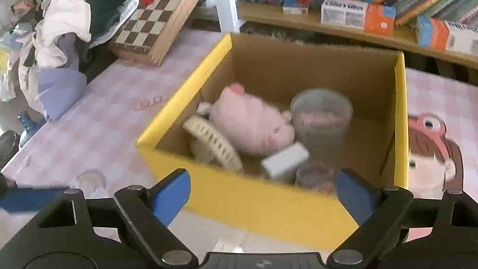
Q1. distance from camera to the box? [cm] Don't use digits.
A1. twenty-four centimetres

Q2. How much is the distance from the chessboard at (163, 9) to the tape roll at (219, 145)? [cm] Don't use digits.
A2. forty centimetres

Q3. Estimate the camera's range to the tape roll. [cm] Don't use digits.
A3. thirty centimetres

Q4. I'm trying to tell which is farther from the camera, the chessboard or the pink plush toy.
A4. the chessboard

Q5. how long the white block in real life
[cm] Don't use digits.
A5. five centimetres

